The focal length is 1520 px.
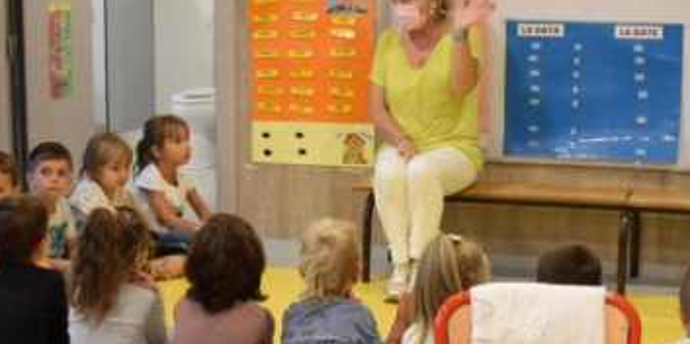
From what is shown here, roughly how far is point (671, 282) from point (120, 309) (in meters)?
2.64

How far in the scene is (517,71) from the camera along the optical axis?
238 inches

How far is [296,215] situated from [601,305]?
3502 mm

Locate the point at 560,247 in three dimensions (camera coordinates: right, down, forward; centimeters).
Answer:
(57, 20, 401)

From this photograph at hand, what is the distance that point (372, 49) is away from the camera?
6.21 m

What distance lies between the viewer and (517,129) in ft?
20.0

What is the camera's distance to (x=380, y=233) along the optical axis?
20.9 ft

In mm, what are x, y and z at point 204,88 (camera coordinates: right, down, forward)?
(-826, -489, 8995)

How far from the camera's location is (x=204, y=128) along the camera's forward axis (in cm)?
856

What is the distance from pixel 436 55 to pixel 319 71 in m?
0.63

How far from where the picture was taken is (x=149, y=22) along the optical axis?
364 inches

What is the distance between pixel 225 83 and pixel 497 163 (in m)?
1.21

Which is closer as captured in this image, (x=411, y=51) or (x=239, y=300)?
(x=239, y=300)

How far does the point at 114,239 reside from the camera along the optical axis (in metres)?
4.16

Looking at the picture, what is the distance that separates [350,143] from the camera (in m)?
6.32

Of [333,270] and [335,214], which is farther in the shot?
[335,214]

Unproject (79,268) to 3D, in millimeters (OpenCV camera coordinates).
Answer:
(-722, 263, 4195)

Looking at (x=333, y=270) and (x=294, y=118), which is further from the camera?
(x=294, y=118)

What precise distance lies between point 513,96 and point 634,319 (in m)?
3.02

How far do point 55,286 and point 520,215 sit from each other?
239cm

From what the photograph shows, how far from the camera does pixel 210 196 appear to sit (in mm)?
7995
